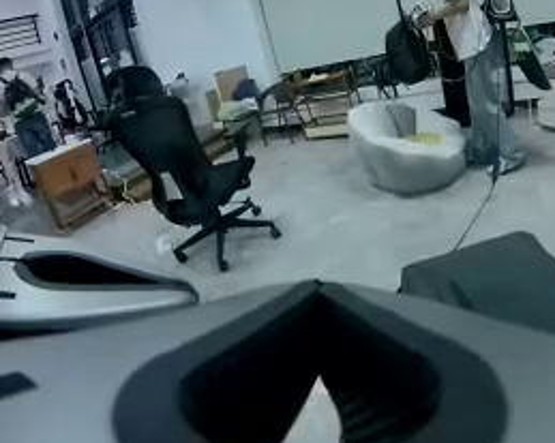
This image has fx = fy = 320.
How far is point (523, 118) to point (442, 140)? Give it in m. Approximately 1.072 m
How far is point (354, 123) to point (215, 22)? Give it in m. Approximately 2.835 m
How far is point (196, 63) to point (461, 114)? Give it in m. Approximately 3.542 m
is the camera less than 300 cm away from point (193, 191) Yes
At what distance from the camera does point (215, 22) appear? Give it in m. Approximately 3.618 m
